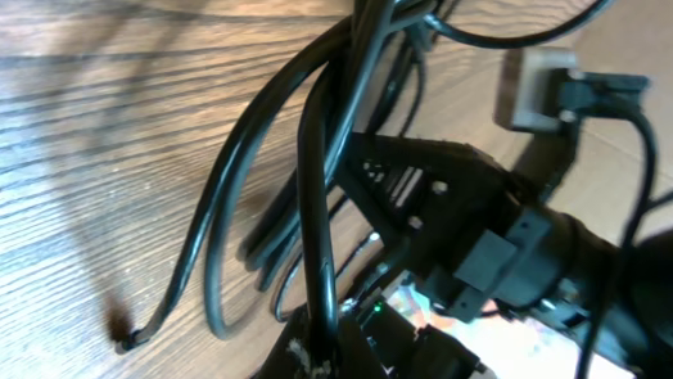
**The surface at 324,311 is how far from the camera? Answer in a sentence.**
Measured from the camera, the surface at 324,311 is 8.3 cm away.

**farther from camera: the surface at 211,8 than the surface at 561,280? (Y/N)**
N

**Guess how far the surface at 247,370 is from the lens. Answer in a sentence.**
The depth at the surface at 247,370 is 37.5 cm.

